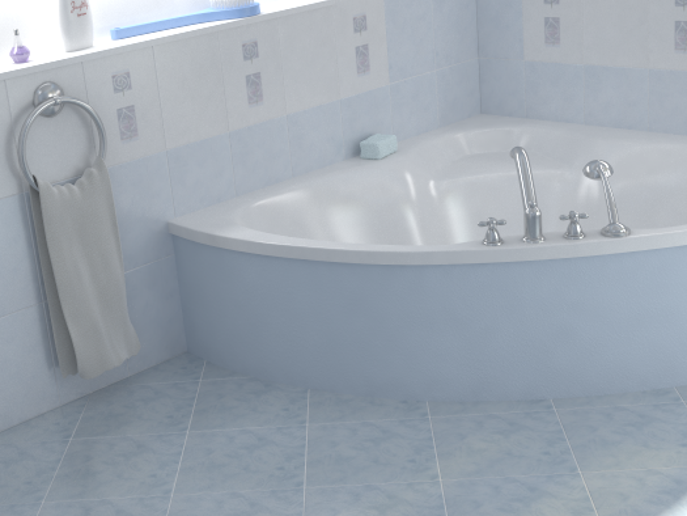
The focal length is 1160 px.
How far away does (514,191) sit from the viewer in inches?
161

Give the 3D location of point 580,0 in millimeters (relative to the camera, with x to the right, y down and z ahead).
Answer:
(821, -897, 4137)

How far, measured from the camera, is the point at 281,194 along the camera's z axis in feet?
12.5

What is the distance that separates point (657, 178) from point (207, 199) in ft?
4.87

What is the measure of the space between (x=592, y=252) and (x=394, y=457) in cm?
74

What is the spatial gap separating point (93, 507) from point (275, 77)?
1585mm

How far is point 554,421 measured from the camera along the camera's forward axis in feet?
10.2

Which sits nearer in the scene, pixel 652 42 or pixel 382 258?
pixel 382 258

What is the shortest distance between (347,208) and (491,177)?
1.76 ft

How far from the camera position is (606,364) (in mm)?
3216

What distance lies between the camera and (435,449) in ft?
9.91

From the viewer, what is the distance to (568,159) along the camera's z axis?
4.13 metres

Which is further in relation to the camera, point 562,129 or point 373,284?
point 562,129

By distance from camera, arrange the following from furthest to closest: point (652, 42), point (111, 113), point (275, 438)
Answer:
point (652, 42)
point (111, 113)
point (275, 438)

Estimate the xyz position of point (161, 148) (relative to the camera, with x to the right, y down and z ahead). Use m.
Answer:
(-0.56, -0.33, 3.51)

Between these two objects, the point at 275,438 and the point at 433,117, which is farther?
the point at 433,117

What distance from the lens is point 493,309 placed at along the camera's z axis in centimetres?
316

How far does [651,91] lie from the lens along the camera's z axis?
405 cm

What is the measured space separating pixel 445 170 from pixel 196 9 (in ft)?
3.49

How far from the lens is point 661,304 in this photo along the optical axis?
3176mm

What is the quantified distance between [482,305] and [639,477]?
0.61 metres

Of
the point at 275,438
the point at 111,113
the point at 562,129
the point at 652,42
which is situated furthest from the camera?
the point at 562,129

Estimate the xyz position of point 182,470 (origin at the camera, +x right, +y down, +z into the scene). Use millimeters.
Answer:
(-418, 553, 2997)
